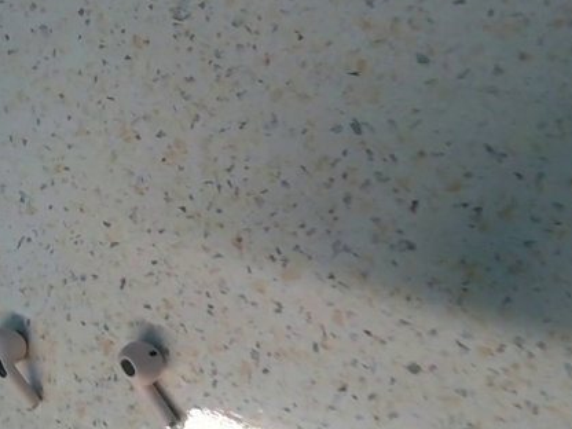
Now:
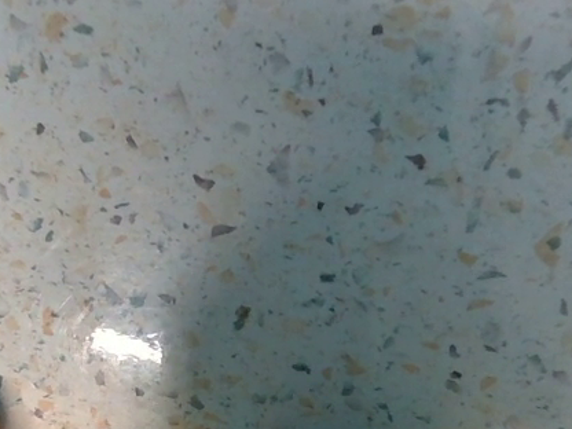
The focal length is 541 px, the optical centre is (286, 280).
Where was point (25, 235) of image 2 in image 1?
[43, 252]
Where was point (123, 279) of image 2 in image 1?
[78, 269]
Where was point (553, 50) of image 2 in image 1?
[225, 161]
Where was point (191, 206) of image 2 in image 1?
[102, 234]
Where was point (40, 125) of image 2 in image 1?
[50, 206]
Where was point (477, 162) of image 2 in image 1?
[205, 207]
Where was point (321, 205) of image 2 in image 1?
[149, 230]
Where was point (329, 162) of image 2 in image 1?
[151, 212]
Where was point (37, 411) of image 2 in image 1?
[43, 336]
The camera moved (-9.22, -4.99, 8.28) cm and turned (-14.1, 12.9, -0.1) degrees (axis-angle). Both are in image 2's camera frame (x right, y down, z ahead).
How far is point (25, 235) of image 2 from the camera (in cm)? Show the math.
Same point in image 1: (43, 252)
Lens distortion: small
Without the rotation = (43, 252) rotated by (14.1, -12.9, 0.1) degrees = (-141, 98)
Disparity in x = -141 - 25 = -166 px
Pixels from centre = -141 - 286 = -427 px
Depth = (focal length * move right - pixels from centre * move ahead) / disparity = (541 * (-9.22) - (-427) * 8.28) / (-166) = (-4988.02 - (-3535.56)) / (-166) = -1452.46 / (-166) = 8.7 cm
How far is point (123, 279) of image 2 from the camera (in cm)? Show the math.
Same point in image 1: (78, 269)
Lens distortion: small
Without the rotation = (78, 269) rotated by (14.1, -12.9, 0.1) degrees = (-91, 121)
Disparity in x = -91 - 123 = -214 px
Pixels from centre = -91 - 286 = -377 px
Depth = (focal length * move right - pixels from centre * move ahead) / disparity = (541 * (-9.22) - (-377) * 8.28) / (-214) = (-4988.02 - (-3121.56)) / (-214) = -1866.46 / (-214) = 8.7 cm
